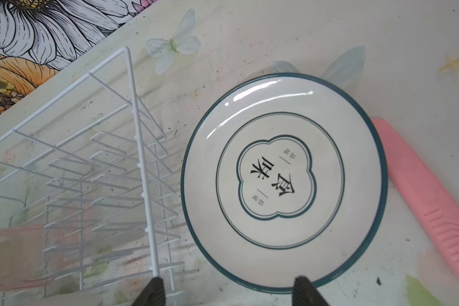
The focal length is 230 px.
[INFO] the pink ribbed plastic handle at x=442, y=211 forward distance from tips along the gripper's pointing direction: 84mm
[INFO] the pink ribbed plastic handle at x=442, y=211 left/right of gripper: Right
